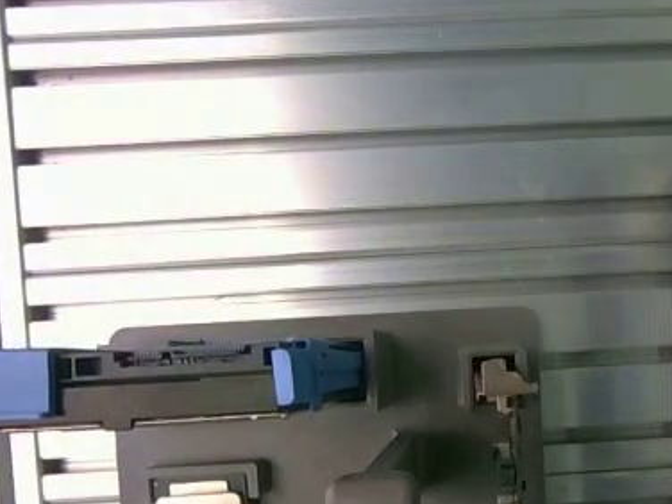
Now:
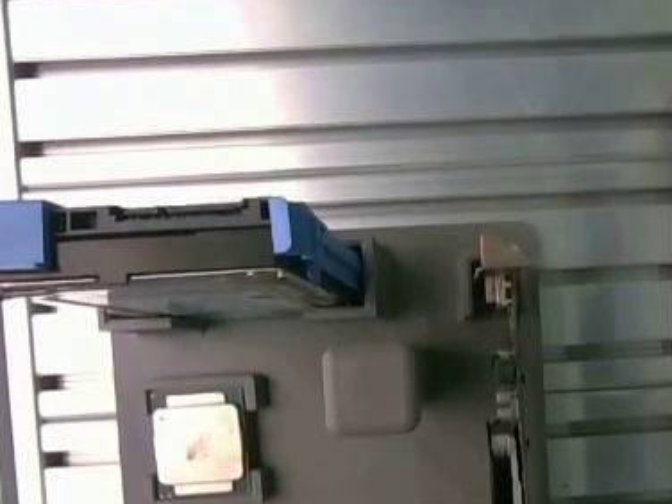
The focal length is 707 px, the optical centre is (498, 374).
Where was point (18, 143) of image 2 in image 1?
[22, 229]
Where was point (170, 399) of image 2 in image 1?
[173, 487]
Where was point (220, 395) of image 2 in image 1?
[223, 483]
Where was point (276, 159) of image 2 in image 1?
[279, 244]
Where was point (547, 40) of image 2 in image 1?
[548, 124]
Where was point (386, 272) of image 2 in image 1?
[388, 360]
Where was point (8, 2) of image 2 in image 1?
[11, 90]
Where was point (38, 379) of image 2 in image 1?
[42, 463]
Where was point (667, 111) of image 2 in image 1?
[667, 194]
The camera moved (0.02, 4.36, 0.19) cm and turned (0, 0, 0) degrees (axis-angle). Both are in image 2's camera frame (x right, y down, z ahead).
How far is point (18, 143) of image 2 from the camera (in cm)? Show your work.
Match in image 1: (22, 229)
Lens distortion: too large to triangulate
Depth by eye ≈ 36.0 cm
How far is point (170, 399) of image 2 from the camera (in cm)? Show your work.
Match in image 1: (173, 487)
Lens distortion: small
With the camera's turn undone = (173, 487) rotated by (0, 0, 0) degrees = (173, 487)
Disparity in y = 487 - 399 = 88 px
Pixels from centre = 487 - 374 = 113 px
Depth = (focal length × move down - pixels from centre × move ahead) / disparity = (707 × 4.36 - 113 × 0.19) / 88 = (3082.52 - 21.47) / 88 = 3061.05 / 88 = 34.8 cm
